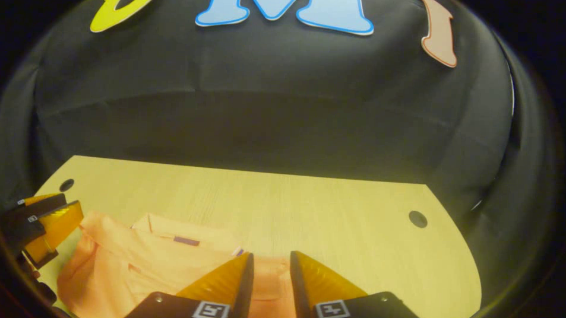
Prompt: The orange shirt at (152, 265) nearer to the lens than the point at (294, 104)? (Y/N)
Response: Y

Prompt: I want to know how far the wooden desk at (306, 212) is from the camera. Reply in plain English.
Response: Along the camera's viewing axis, the wooden desk at (306, 212) is 30.9 centimetres out.

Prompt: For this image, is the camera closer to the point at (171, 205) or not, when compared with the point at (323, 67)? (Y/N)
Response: Y

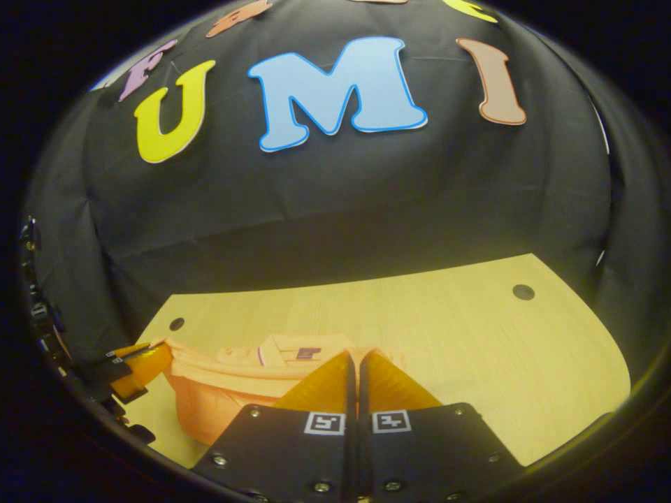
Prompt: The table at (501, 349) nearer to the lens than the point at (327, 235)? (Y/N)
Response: Y

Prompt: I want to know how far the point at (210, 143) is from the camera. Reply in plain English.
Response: Along the camera's viewing axis, the point at (210, 143) is 41.0 centimetres out.

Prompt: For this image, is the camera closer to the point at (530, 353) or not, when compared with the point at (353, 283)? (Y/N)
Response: Y

